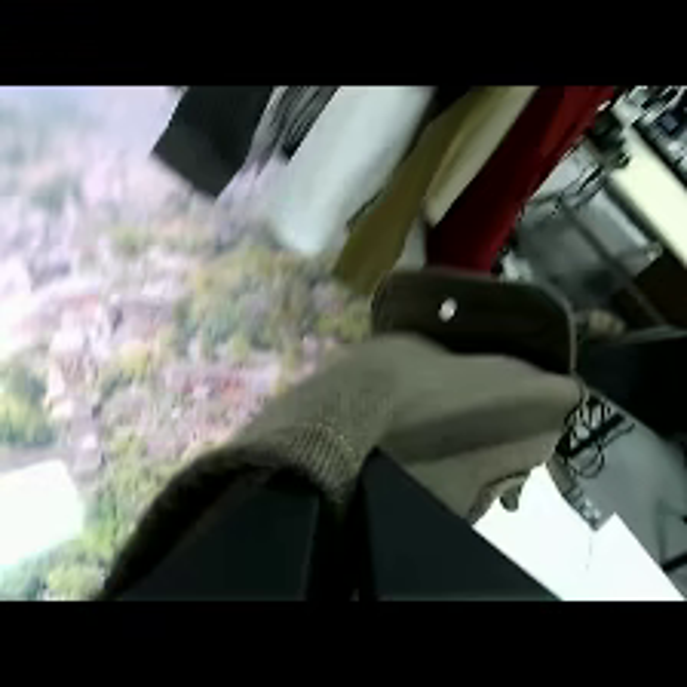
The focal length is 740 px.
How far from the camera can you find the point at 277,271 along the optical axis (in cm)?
109.4

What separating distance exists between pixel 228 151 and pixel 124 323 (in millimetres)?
442

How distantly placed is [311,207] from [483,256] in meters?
0.277

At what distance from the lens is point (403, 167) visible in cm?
106.4

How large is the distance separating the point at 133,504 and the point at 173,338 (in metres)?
0.239

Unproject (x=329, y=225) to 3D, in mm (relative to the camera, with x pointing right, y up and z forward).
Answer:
(15, 203, 1154)

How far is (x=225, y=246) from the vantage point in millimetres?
1061

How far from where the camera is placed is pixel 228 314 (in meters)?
0.976

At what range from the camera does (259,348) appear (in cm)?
96.7

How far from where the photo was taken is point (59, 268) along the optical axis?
86.2 cm

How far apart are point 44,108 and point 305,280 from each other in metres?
0.438

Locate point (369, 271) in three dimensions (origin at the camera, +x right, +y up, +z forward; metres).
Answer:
(0.076, 0.128, 1.133)

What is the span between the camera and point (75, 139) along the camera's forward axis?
3.359 ft

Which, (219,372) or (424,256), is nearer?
(219,372)

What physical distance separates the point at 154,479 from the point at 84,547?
10.8 cm

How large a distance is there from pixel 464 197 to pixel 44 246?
612 millimetres

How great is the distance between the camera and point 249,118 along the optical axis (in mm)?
1146

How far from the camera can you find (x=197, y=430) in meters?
0.825

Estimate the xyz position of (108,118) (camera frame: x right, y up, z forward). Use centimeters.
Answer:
(-31.5, 35.4, 109.7)
